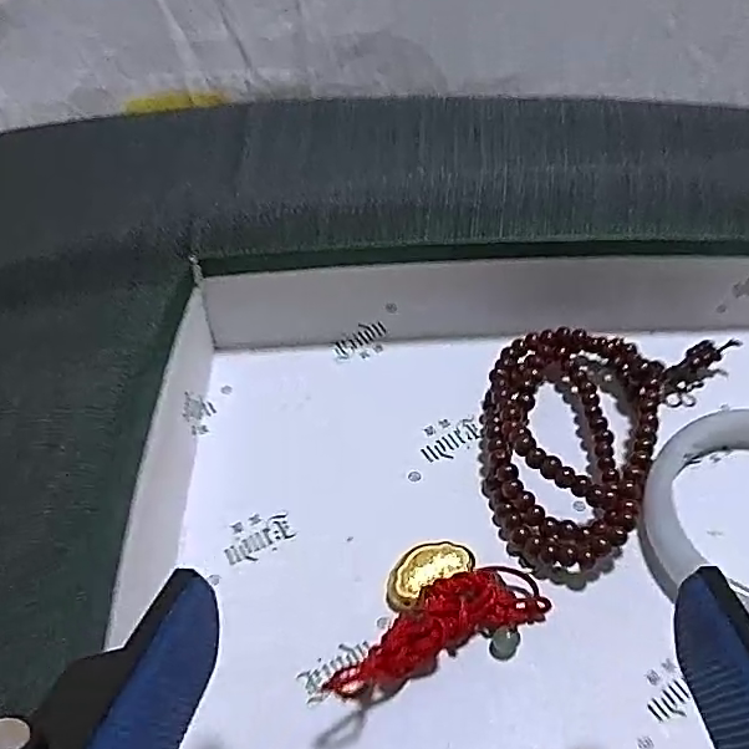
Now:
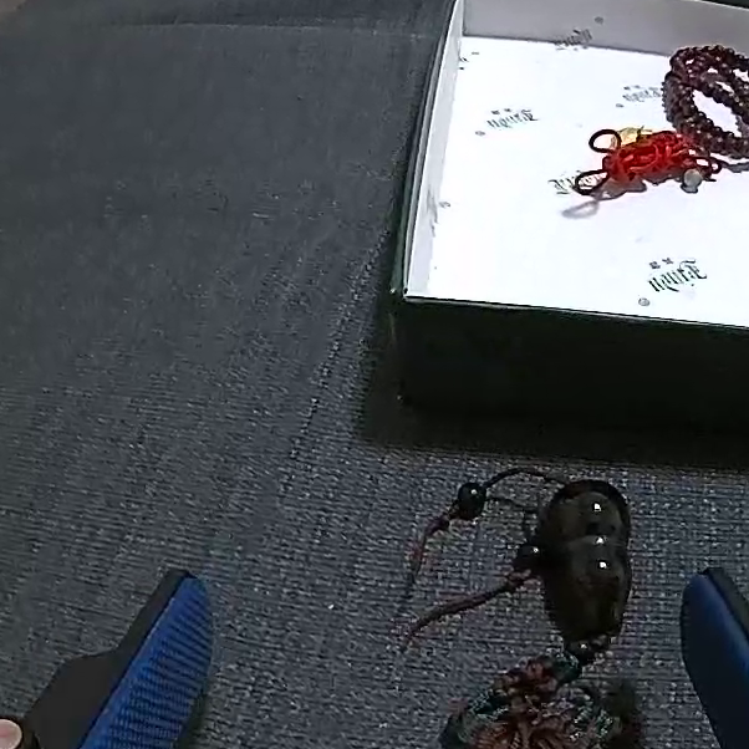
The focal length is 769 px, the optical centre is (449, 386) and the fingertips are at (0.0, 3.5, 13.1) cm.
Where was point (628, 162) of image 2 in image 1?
[406, 641]
